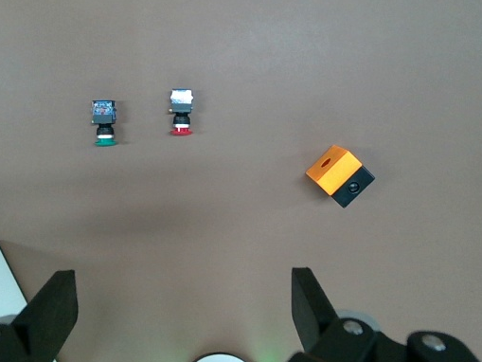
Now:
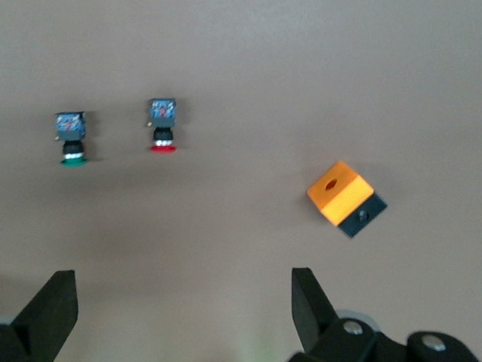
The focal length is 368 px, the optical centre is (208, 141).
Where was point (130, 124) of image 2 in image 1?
[153, 112]
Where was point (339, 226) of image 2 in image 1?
[333, 196]
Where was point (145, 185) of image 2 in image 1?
[165, 165]
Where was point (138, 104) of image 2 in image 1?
[161, 95]
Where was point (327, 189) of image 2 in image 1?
[322, 166]
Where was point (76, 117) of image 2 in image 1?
[109, 103]
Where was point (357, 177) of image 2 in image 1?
[347, 153]
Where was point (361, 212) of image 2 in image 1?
[352, 184]
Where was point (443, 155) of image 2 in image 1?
[425, 141]
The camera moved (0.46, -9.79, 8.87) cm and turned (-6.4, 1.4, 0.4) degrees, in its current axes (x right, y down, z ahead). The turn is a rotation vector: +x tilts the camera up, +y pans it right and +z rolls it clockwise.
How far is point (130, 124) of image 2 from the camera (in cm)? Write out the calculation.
Same point in image 1: (153, 112)
Lens distortion: small
Corrected for the turn = (153, 112) rotated by (6.4, -1.4, -0.4) degrees = (143, 70)
Shift in y = 70 − 124 = -54 px
Pixels from centre = 70 − 141 = -71 px
Depth = (focal length × move down − pixels from centre × move ahead) / shift = (368 × (-9.79) − (-71) × 8.87) / (-54) = (-3602.72 − (-629.77)) / (-54) = -2972.95 / (-54) = 55.1 cm
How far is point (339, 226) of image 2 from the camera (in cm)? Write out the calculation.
Same point in image 1: (333, 196)
Lens distortion: small
Corrected for the turn = (333, 196) rotated by (6.4, -1.4, -0.4) degrees = (322, 153)
Shift in y = 153 − 226 = -73 px
Pixels from centre = 153 − 141 = 12 px
Depth = (focal length × move down − pixels from centre × move ahead) / shift = (368 × (-9.79) − 12 × 8.87) / (-73) = (-3602.72 − 106.44) / (-73) = -3709.16 / (-73) = 50.8 cm
